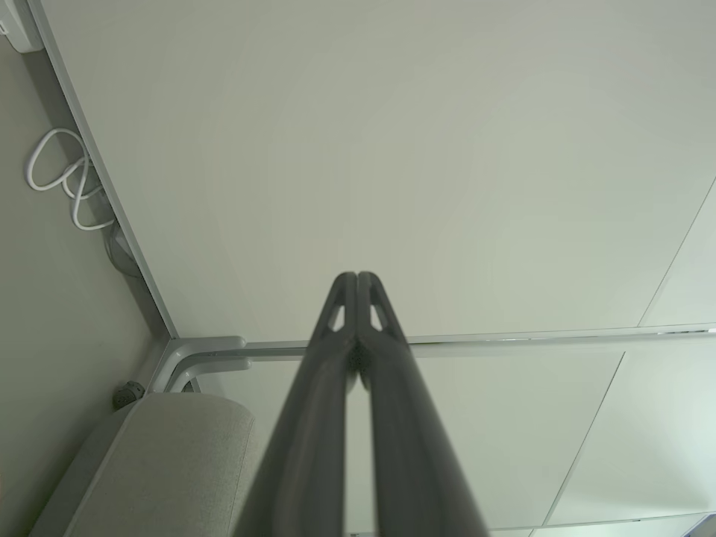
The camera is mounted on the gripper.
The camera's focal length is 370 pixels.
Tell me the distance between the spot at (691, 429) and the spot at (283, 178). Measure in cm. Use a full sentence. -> The actual distance between the spot at (691, 429) and the spot at (283, 178) is close to 150.4 centimetres.
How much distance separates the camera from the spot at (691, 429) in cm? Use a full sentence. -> The camera's distance to the spot at (691, 429) comes out to 115.3 centimetres.
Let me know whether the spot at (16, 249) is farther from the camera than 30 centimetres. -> yes
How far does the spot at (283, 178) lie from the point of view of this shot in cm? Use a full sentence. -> From the viewpoint of this photo, the spot at (283, 178) is 69.4 centimetres away.
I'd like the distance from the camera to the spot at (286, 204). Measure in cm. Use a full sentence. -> The spot at (286, 204) has a depth from the camera of 72.4 centimetres.
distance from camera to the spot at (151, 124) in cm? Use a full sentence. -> In this image, the depth of the spot at (151, 124) is roughly 63.4 centimetres.
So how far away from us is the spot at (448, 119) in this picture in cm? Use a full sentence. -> The depth at the spot at (448, 119) is 63.2 centimetres.
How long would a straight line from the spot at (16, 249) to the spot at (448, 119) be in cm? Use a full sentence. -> The vector from the spot at (16, 249) to the spot at (448, 119) has a length of 74.7 centimetres.
